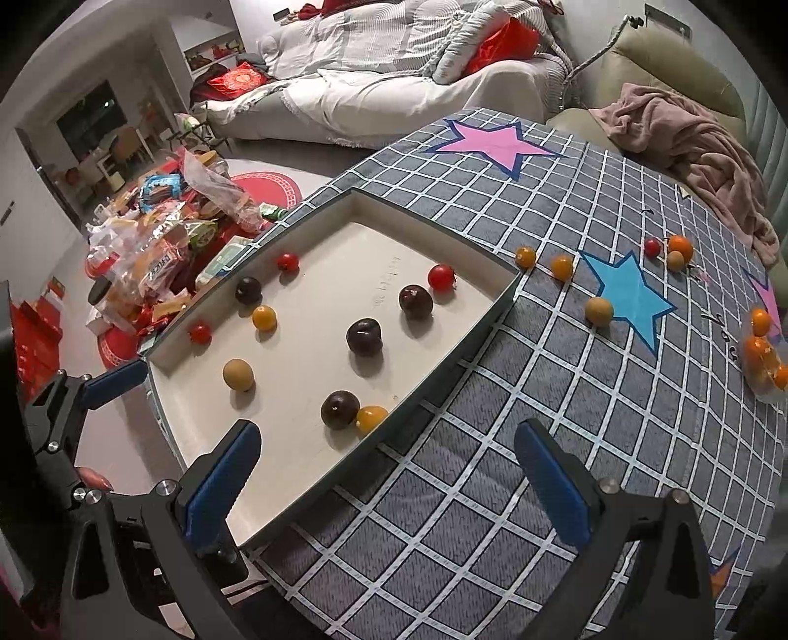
Operator: To stretch a string straight from the camera to one object, which needs the shorter string, the dark purple fruit at 340,407 or the pink star at 502,145?
Robot: The dark purple fruit.
Operator: If a scanner bar swept this photo starting at its right side, which would it pass over sooner, the dark purple fruit at 340,407 or the blue star at 636,303?
Robot: The blue star.
Operator: A person stands in front of the camera, facing it. Which of their hands, left or right, is farther from the blue star at 636,303?
Robot: Right.
Operator: Is the pink star at 502,145's pixel column index in the image lower than the dark purple fruit at 340,407's?
Robot: No.
